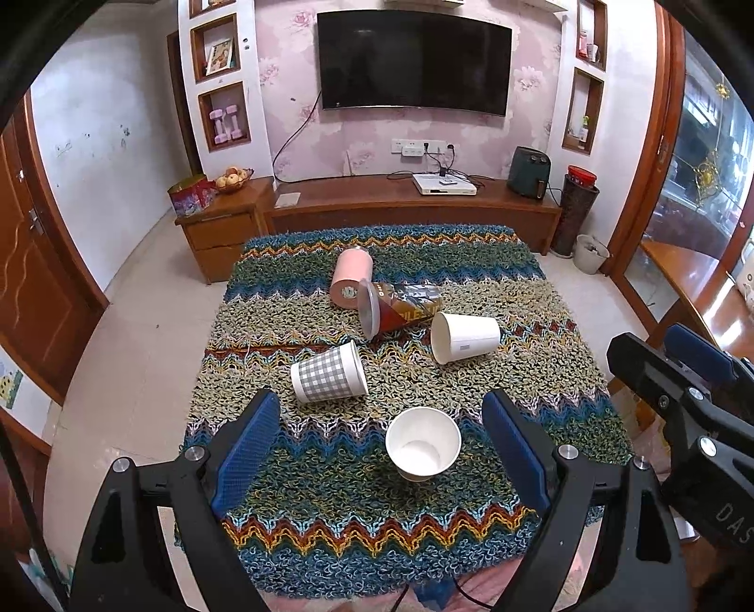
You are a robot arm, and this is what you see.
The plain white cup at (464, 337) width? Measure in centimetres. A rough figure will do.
6 centimetres

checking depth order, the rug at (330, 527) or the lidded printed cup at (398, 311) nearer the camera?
the rug

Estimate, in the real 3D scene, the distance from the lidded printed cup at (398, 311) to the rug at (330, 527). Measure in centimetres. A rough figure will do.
29 centimetres

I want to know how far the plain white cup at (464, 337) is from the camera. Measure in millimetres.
363 millimetres

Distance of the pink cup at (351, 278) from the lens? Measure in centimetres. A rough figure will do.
44 centimetres

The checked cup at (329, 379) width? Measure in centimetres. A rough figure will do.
6 centimetres

